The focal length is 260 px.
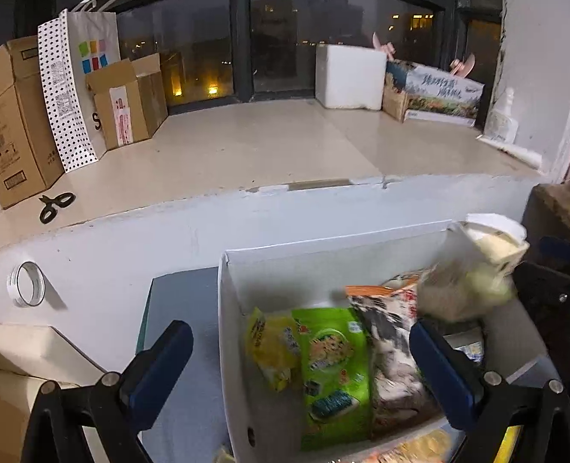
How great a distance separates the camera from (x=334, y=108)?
63.5 cm

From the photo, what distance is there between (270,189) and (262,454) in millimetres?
308

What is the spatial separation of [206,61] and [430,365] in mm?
859

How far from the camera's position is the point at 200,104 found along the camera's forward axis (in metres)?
0.719

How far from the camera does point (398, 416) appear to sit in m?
0.188

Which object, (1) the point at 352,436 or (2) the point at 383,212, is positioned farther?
(2) the point at 383,212

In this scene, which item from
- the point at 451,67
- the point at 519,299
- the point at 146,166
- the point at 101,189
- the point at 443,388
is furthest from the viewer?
the point at 451,67

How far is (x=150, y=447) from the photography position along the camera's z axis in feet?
0.627

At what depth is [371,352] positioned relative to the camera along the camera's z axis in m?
0.232

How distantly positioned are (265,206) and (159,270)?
0.655 ft

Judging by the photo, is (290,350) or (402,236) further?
(402,236)

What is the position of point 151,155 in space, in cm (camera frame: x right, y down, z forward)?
(-26.5, -15.2, 45.8)

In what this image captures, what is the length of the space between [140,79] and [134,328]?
0.550 m

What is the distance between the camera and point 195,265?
393mm

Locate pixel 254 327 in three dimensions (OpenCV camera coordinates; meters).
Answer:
(-0.033, 0.098, 0.260)

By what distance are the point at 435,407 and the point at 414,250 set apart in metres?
0.190

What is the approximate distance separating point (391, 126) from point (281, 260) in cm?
45.9

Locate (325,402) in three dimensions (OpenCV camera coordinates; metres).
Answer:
(0.035, 0.156, 0.202)

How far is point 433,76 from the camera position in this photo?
51.9 centimetres

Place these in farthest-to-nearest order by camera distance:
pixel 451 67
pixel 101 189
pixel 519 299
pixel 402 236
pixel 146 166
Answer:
pixel 451 67 > pixel 146 166 > pixel 101 189 > pixel 402 236 > pixel 519 299

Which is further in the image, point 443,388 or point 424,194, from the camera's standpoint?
point 424,194

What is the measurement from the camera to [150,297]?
36.7cm

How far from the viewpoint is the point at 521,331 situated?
16.9 centimetres
